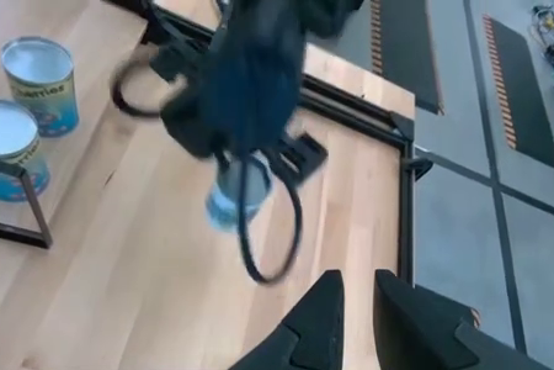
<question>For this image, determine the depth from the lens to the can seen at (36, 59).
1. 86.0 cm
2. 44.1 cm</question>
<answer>2</answer>
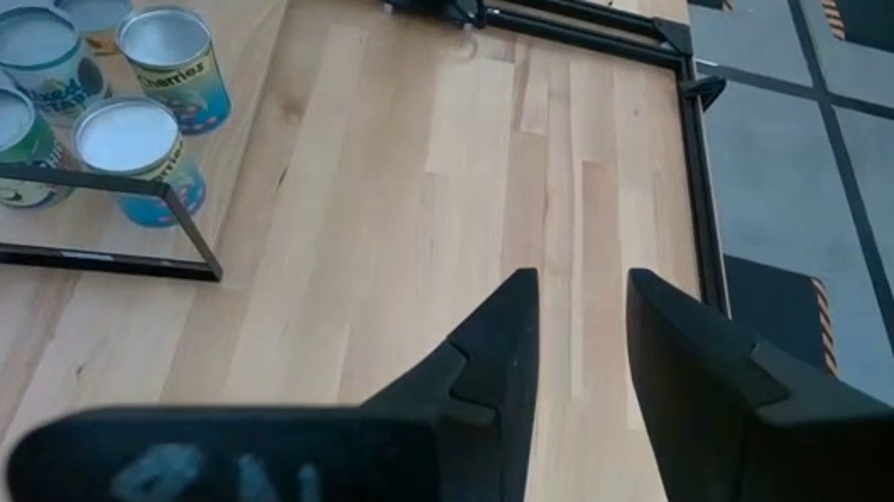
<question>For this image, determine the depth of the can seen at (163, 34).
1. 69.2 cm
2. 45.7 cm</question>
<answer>2</answer>
